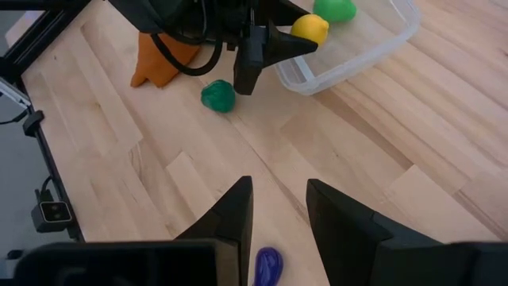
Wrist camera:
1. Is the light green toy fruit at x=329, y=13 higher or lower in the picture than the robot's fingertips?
higher
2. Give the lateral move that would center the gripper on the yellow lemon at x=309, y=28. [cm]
right 5.7 centimeters
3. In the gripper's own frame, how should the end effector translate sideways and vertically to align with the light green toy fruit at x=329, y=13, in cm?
right 9.5 centimeters; up 10.4 centimeters
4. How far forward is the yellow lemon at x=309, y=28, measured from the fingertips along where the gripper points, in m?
approx. 0.242 meters
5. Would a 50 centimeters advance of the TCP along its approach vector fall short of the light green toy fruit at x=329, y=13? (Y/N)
N
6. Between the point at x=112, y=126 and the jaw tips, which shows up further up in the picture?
the point at x=112, y=126
